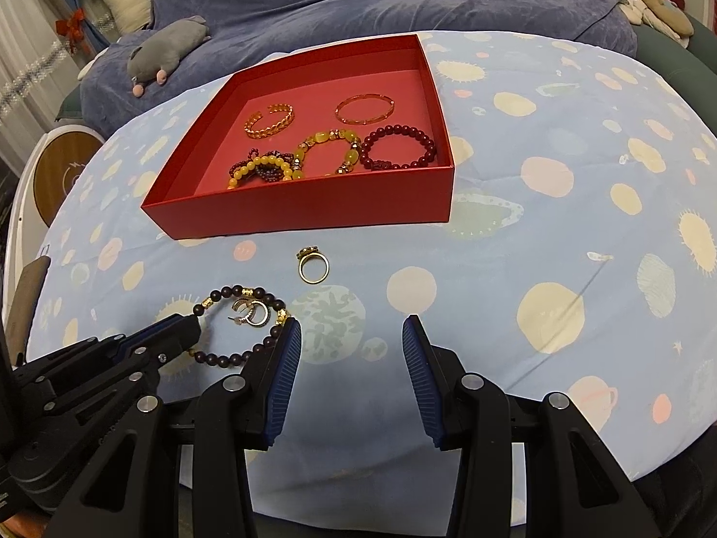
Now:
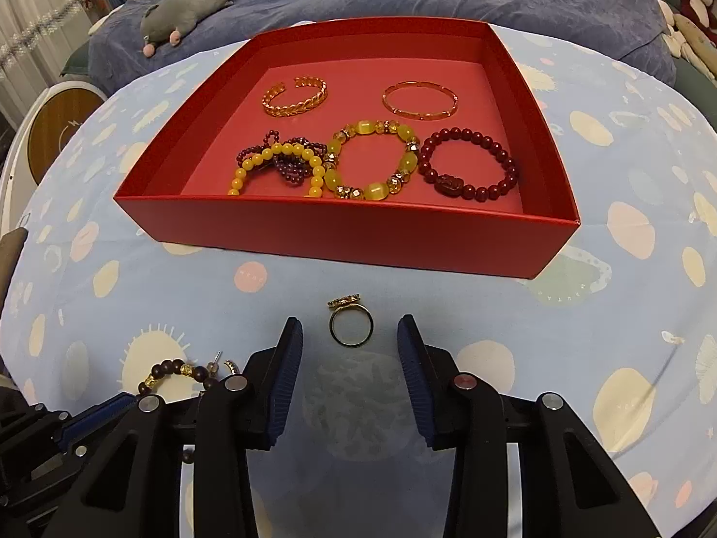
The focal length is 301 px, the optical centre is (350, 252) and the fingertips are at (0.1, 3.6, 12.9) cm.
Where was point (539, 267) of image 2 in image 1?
[447, 211]
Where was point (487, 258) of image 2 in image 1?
[407, 210]
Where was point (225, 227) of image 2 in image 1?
[226, 218]
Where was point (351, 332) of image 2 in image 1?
[314, 273]
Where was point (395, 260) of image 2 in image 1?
[344, 222]
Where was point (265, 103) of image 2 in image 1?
[247, 129]
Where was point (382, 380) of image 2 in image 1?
[336, 302]
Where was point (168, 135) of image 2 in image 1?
[175, 161]
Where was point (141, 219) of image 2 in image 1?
[162, 222]
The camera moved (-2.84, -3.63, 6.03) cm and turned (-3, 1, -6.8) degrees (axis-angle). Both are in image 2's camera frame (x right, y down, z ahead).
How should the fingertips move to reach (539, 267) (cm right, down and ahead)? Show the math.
Match in image 1: (447, 211)
Lens distortion: too large to triangulate
Depth ≈ 12.0 cm
Right of the camera ≈ 8.8 cm
Down from the camera ≈ 0.7 cm
Offset = (right, down, depth) - fingertips = (8.8, 0.7, 12.0) - (0.1, 3.6, 12.9) = (8.7, -2.9, -0.9) cm
Would the fingertips close on that exact spot? no
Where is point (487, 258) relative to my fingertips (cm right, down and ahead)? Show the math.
Match in image 1: (407, 210)
Lens distortion: too large to triangulate
Depth ≈ 12.3 cm
Right of the camera ≈ 6.1 cm
Down from the camera ≈ 0.3 cm
Offset = (right, down, depth) - fingertips = (6.1, 0.3, 12.3) - (0.1, 3.6, 12.9) = (6.0, -3.3, -0.6) cm
Would the fingertips close on that exact spot? no
